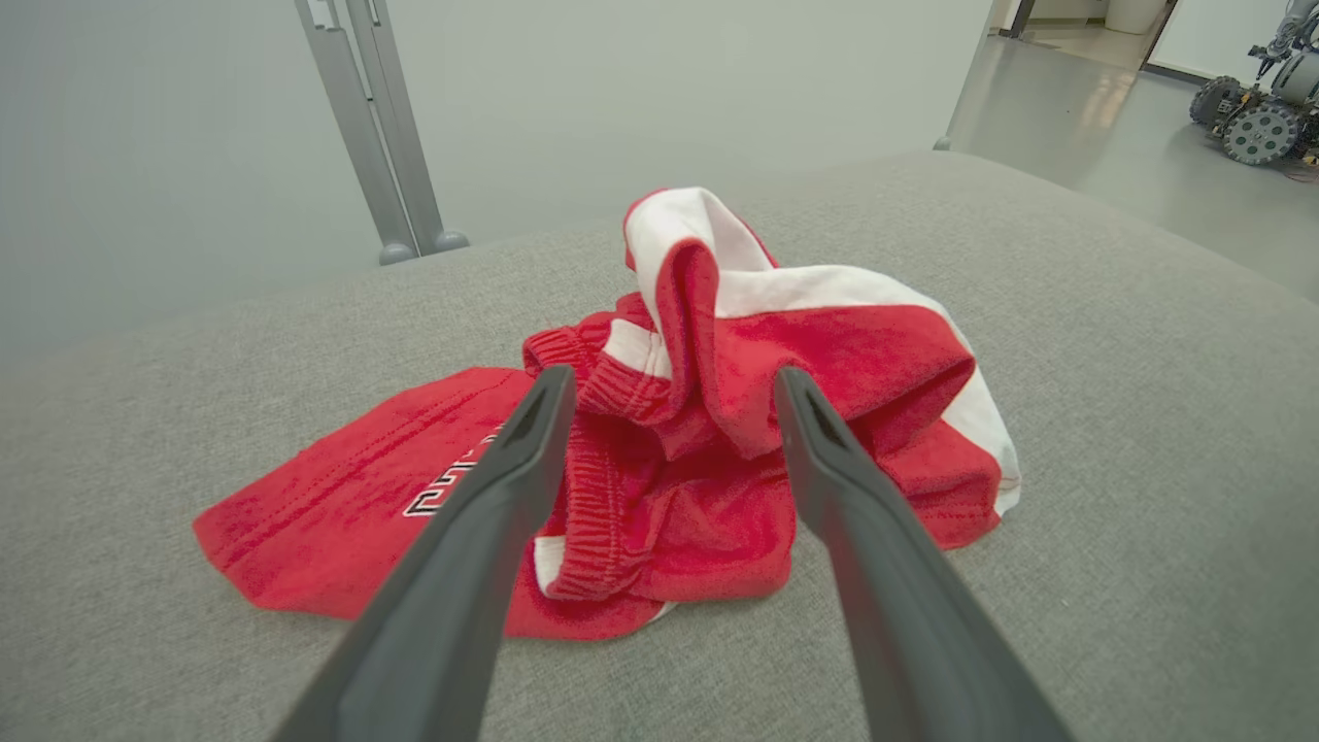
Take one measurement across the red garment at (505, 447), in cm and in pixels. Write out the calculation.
True size ≈ 24.7 cm
Edges: (196, 529), (955, 330)
Size in pixels = √((955 - 196)² + (529 - 330)²) = 785 px
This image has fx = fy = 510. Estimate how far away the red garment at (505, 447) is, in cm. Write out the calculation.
Depth = focal length · true size / size in pixels = 510 · 24.7 / 785 = 16.0 cm
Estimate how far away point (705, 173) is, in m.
0.765
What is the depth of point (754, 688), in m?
0.154
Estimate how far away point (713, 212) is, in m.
0.157
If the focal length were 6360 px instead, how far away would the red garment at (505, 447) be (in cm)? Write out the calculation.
Depth = focal length · true size / size in pixels = 6360 · 24.7 / 785 = 200.1 cm
